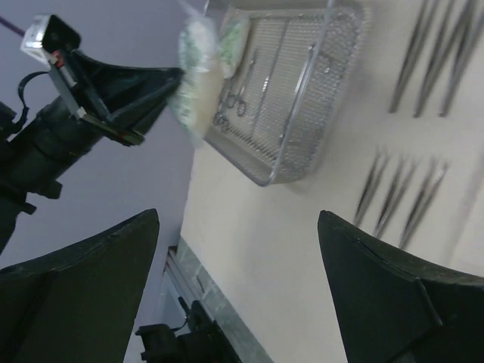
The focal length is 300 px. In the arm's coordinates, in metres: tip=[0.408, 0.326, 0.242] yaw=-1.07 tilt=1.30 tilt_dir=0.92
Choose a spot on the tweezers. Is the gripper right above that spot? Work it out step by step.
Tweezers: at (426, 196)
Where the gripper would land: (441, 226)
Offset right in the image ≈ -0.010 m
Offset up in the image ≈ 0.029 m
Image right, in the arm's axes = (cos(yaw), sin(yaw)) = (cos(-1.07), sin(-1.07)) = (0.480, -0.877)
Image up, in the arm's axes = (-sin(yaw), cos(yaw)) = (0.877, 0.480)
Move = offset right * image right + offset up * image up = -0.010 * (0.480, -0.877) + 0.029 * (0.877, 0.480) = (0.021, 0.023) m
Target = tip + move = (0.408, 0.326) + (0.021, 0.023) = (0.429, 0.349) m
Distance to move = sqrt(0.021^2 + 0.023^2) = 0.031 m
Lined up (within 0.02 m)? 0.031 >= 0.02, so no
